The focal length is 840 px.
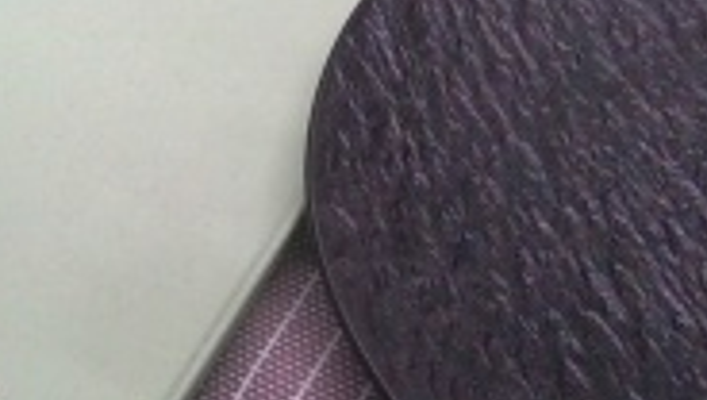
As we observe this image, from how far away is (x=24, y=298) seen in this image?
0.684 ft

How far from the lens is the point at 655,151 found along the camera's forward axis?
0.205 m

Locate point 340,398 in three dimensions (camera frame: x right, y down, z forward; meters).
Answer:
(-0.003, 0.045, 0.191)

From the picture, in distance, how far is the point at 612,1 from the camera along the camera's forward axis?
229 millimetres

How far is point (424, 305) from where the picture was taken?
181mm

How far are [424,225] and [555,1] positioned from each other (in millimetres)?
79

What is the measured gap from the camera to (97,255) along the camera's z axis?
21.4 centimetres

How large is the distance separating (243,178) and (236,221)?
1.3 centimetres

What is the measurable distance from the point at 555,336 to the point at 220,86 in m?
0.119

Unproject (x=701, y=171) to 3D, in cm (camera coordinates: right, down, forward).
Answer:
(8.2, -0.7, 20.2)

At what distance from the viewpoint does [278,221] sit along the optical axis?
21.6 centimetres

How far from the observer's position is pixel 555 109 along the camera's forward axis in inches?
8.35

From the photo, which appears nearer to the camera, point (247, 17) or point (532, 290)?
point (532, 290)

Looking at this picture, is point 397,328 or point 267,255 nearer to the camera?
point 397,328

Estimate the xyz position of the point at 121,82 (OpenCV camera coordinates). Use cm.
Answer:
(-6.9, -3.5, 24.4)

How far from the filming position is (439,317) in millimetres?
180

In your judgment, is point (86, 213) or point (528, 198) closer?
point (528, 198)

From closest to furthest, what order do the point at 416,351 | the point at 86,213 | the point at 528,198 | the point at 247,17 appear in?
the point at 416,351
the point at 528,198
the point at 86,213
the point at 247,17

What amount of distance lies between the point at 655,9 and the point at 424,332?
0.114 m

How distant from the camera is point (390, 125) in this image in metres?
0.206

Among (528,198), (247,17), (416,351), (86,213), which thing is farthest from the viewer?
(247,17)

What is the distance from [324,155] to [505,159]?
0.143ft

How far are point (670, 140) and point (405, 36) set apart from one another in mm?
71
